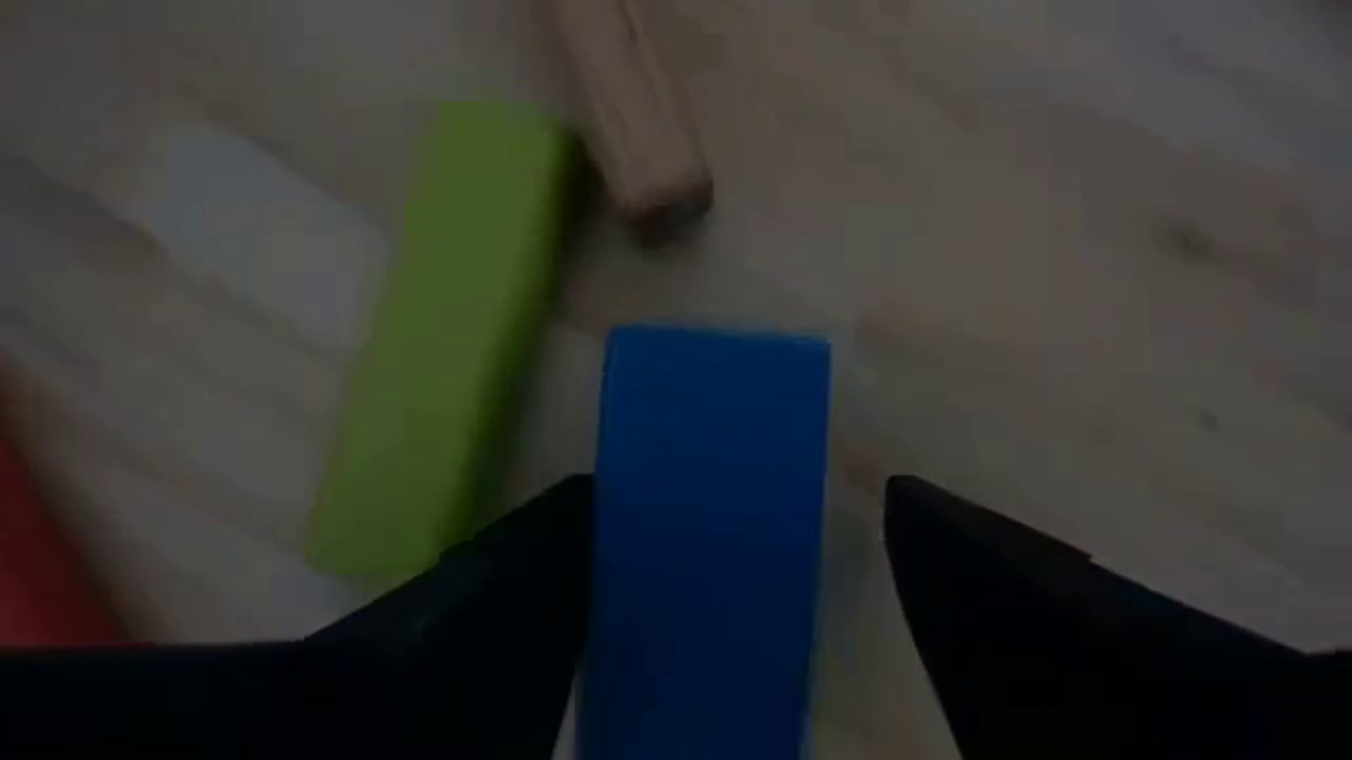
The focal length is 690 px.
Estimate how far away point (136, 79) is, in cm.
11.7
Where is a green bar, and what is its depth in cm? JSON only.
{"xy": [442, 336], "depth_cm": 10.2}
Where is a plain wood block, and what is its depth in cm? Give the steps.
Position in the image: (630, 117)
Edges: (584, 131), (684, 98)
Span in pixels = sqrt((684 - 584)^2 + (131 - 98)^2) = 105 px
True span: about 1.5 cm
Distance from the camera = focal length * true span / span in pixels = 690 * 1.5 / 105 = 9.9 cm
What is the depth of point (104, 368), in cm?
11.5
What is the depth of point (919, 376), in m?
0.112
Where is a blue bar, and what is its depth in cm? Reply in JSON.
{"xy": [708, 526], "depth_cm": 8.5}
